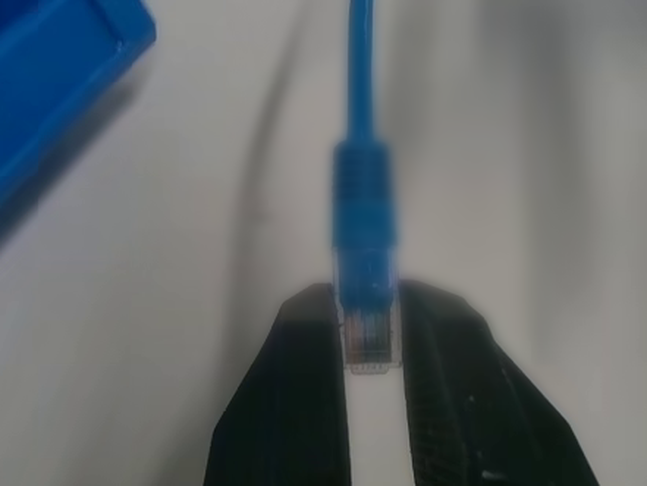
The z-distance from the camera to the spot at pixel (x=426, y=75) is 229 millimeters.
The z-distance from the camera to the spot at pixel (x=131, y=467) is 138 millimeters.
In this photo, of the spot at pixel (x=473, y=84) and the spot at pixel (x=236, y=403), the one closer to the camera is the spot at pixel (x=236, y=403).
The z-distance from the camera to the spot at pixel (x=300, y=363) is 71 millimeters.
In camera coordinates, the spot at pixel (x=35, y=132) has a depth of 154 millimeters.
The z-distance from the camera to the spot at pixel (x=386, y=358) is 96 millimeters.
